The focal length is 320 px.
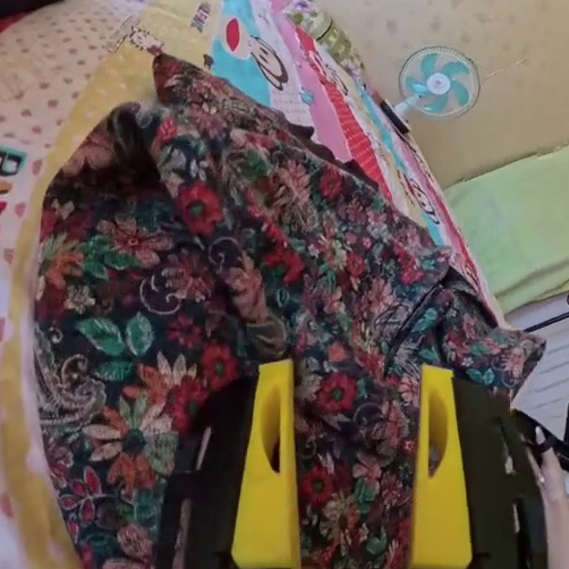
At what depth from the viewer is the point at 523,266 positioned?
1843 mm

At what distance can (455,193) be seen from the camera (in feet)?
7.298

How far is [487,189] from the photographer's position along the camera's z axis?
2.082 m

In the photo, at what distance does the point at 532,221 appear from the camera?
1.858 meters

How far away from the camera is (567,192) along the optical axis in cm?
175.7

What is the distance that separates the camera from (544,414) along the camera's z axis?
1812mm

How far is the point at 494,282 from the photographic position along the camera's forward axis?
1.928m

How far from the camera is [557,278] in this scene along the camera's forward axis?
1.767 meters
